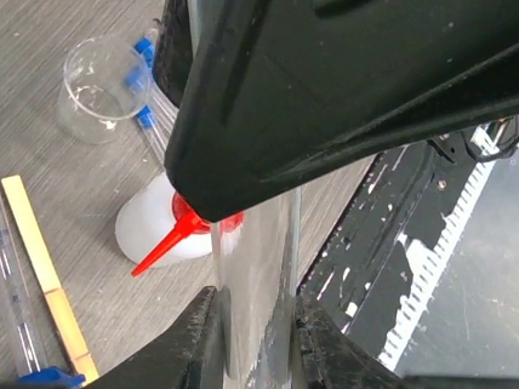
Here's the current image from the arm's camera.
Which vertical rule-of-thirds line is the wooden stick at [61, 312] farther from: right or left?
right
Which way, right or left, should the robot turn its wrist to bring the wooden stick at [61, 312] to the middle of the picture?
left
